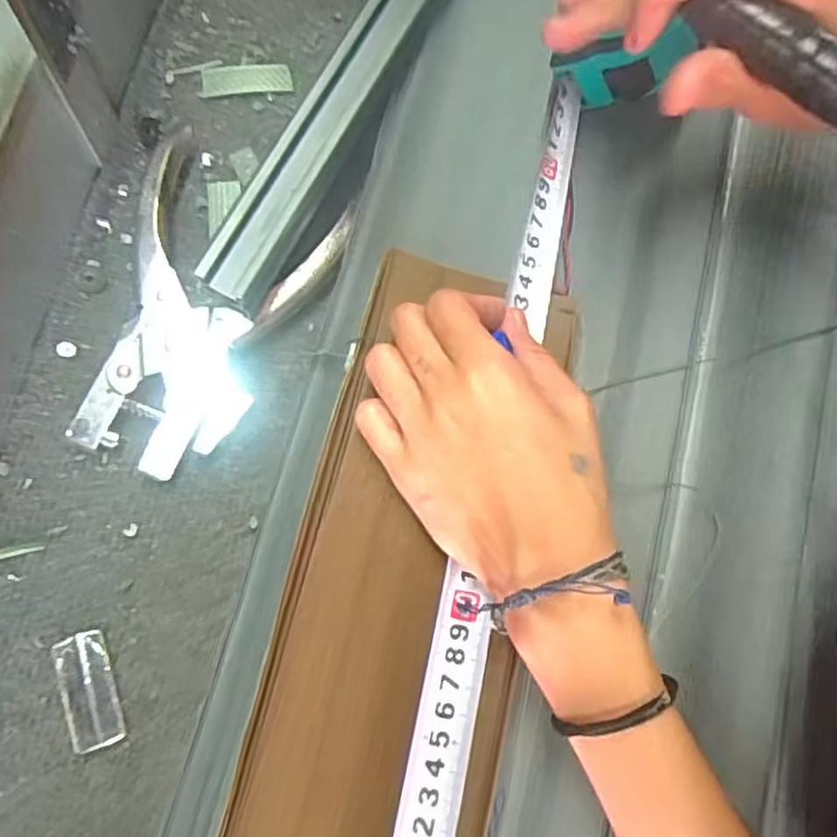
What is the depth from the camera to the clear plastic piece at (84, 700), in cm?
28.3
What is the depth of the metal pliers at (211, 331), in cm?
30.7
